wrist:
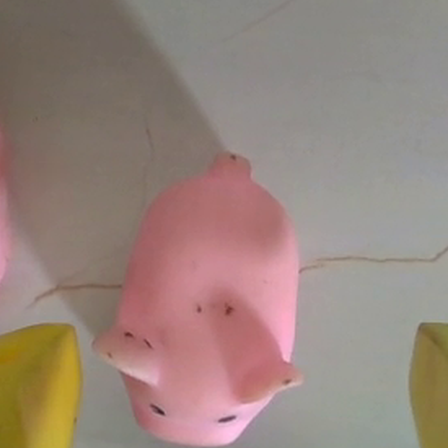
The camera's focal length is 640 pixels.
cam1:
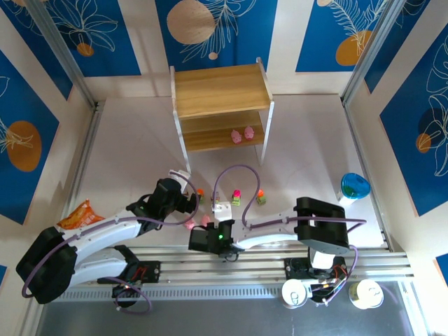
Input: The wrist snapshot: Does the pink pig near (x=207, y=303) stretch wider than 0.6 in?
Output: yes
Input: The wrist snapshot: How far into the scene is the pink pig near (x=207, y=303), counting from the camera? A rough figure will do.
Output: 4 in
